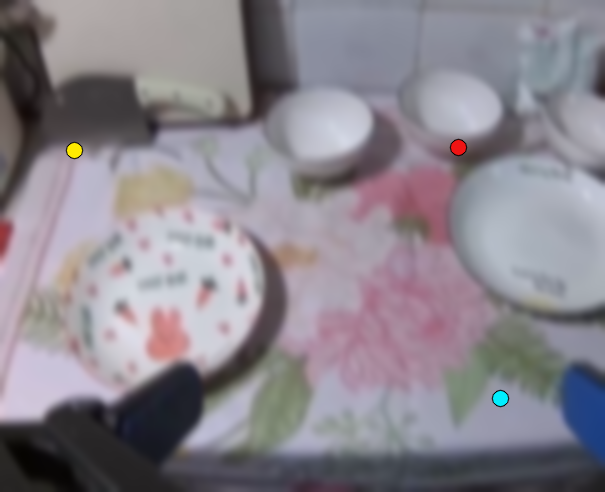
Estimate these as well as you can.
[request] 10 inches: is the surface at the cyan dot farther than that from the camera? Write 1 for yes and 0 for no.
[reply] 1
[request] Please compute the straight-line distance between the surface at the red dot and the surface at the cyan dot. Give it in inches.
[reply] 10.7 inches
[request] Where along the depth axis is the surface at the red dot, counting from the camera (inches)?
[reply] 23.2 inches
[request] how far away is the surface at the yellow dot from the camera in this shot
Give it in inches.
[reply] 26.5 inches
